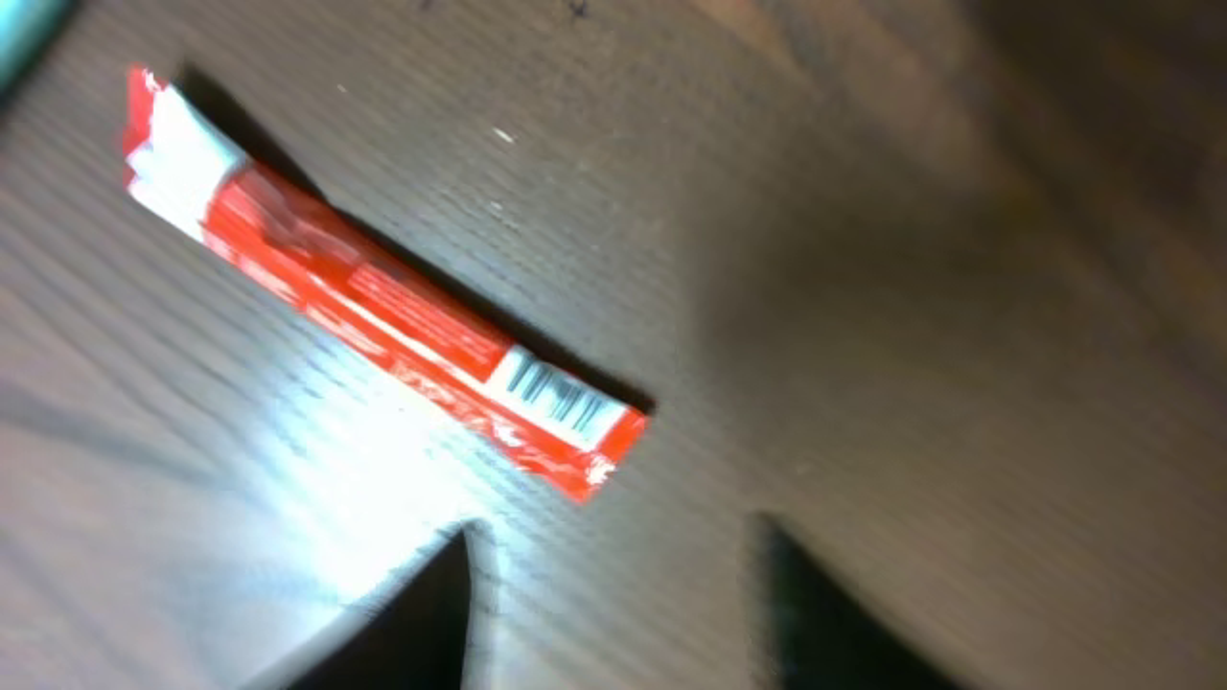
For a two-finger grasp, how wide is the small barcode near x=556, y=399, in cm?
1.4cm

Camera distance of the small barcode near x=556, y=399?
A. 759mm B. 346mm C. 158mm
C. 158mm

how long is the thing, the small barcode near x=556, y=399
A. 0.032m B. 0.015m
A. 0.032m

